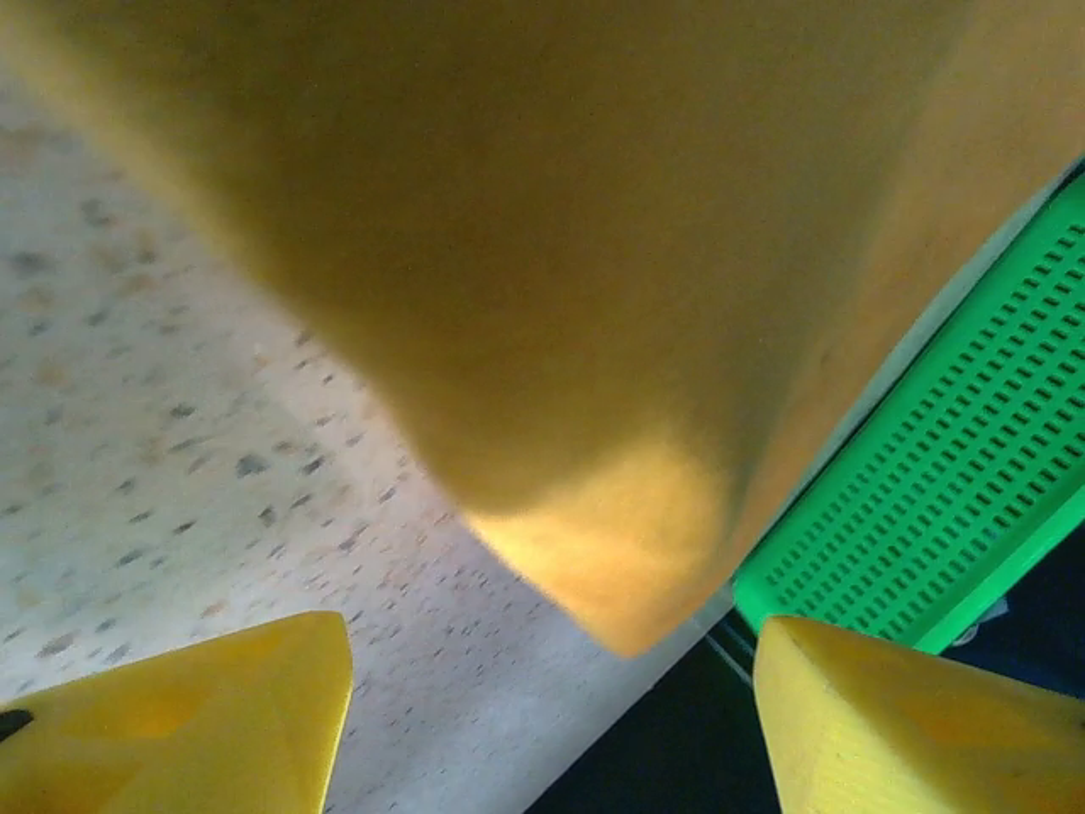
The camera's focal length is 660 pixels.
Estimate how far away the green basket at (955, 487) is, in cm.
29.7
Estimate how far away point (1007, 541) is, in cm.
29.9
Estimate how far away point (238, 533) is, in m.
0.10
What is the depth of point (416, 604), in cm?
14.8
